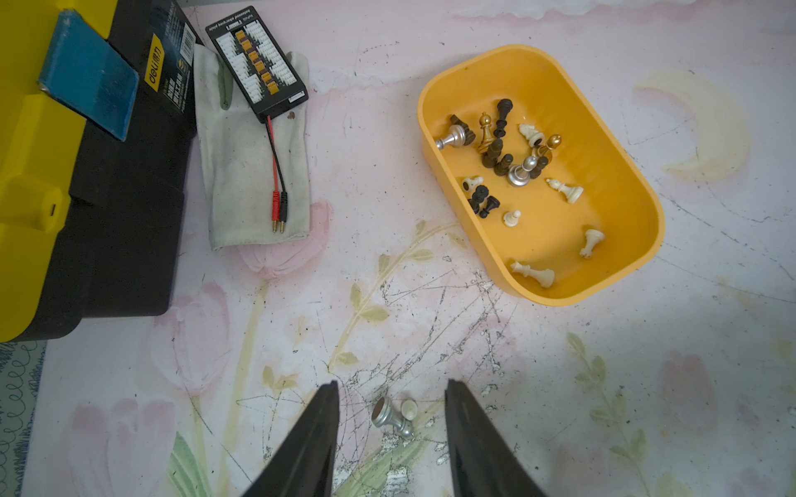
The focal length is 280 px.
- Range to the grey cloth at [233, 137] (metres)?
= 0.327
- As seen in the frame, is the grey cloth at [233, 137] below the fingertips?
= no
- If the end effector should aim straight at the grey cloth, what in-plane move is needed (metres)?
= left: 0.186 and up: 0.043
